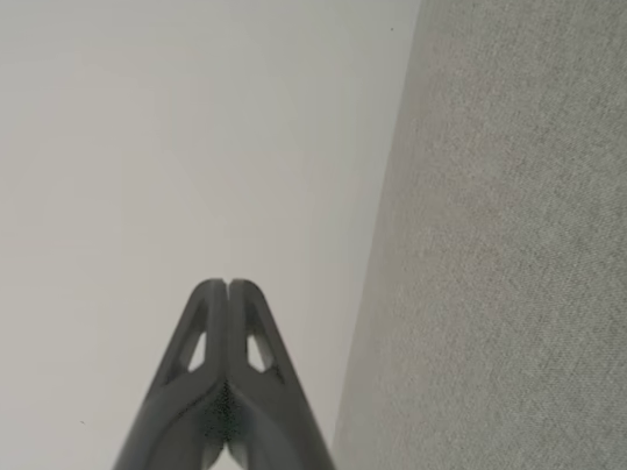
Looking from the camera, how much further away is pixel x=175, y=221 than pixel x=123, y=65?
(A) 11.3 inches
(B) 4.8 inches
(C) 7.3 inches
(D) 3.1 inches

D

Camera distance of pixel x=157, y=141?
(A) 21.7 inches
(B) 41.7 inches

A

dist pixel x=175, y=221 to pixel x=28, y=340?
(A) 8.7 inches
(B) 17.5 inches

A

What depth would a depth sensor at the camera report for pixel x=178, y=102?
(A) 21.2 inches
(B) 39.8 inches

A

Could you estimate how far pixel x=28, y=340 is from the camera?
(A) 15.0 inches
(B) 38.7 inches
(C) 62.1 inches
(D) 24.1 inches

D

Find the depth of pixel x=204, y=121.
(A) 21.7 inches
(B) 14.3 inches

A

